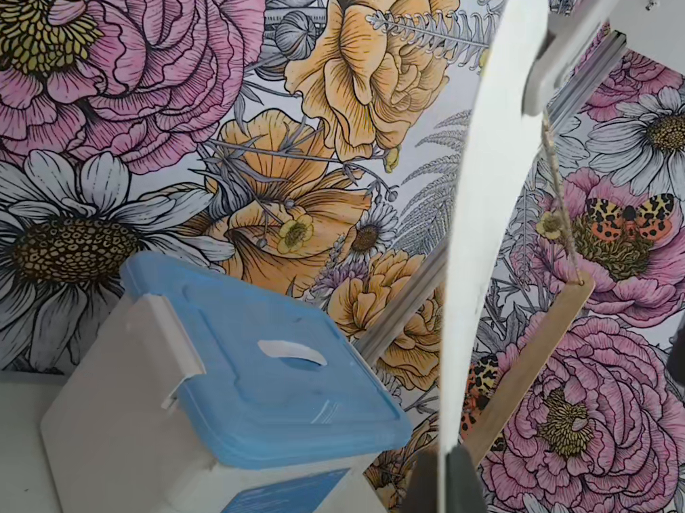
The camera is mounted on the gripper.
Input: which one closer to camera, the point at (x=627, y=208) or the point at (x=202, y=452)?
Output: point at (x=202, y=452)
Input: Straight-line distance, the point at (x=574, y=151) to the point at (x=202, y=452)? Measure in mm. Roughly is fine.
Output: 822
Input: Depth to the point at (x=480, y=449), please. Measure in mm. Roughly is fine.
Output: 520
